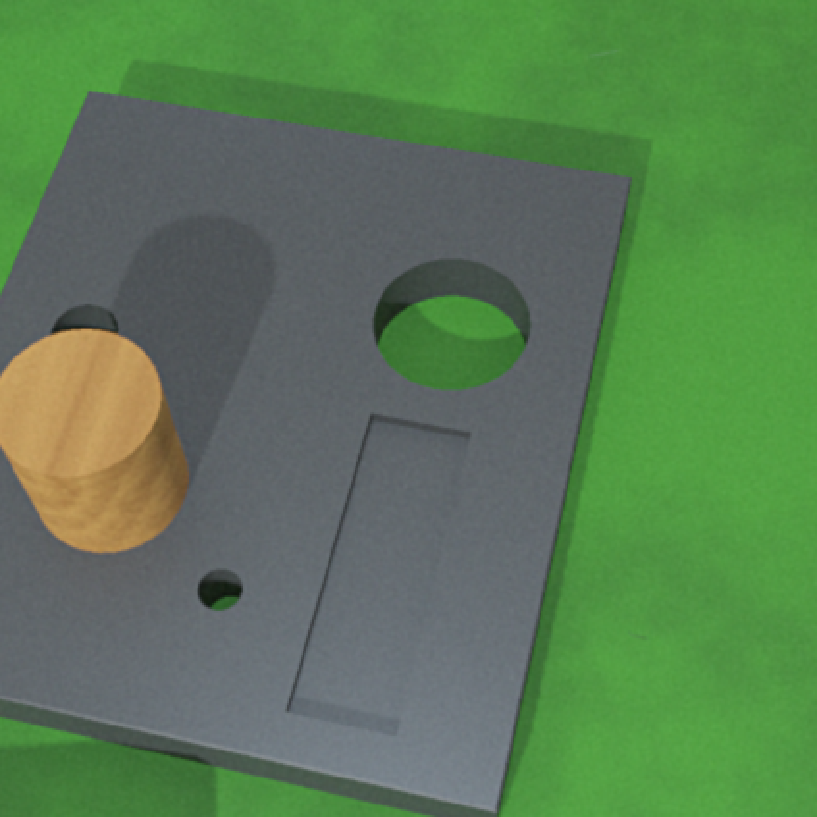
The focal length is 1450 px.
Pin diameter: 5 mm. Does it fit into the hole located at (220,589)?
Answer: Yes.
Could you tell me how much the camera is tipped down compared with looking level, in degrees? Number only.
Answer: 59
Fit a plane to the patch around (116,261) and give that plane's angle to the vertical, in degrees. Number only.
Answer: 90
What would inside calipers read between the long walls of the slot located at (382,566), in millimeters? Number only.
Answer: 24
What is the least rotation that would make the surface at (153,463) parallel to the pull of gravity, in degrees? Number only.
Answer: 0
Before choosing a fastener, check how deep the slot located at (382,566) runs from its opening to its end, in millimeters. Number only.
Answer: 3
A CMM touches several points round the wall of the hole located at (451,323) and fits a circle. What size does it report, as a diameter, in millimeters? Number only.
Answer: 37
